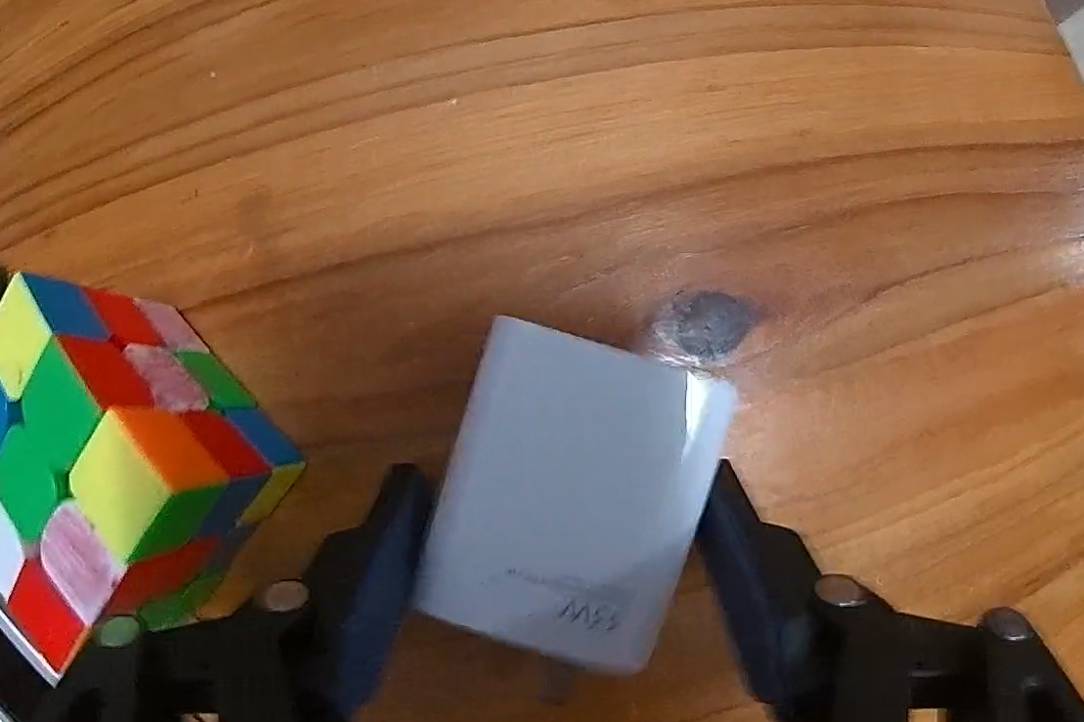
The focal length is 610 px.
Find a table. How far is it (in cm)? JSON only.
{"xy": [554, 69], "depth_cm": 13.5}
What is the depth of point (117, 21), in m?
0.141
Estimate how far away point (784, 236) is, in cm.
13.0
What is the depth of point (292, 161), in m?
0.133
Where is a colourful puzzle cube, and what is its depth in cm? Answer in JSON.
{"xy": [96, 461], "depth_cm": 7.0}
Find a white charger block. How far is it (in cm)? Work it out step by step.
Pixel: (575, 490)
Endpoints: (449, 461), (693, 536)
Span in the image = √((693 - 449)² + (536 - 461)²) = 255 px
Real span ≈ 4.2 cm
Depth = focal length · real span / span in the image = 610 · 4.2 / 255 = 10.0 cm
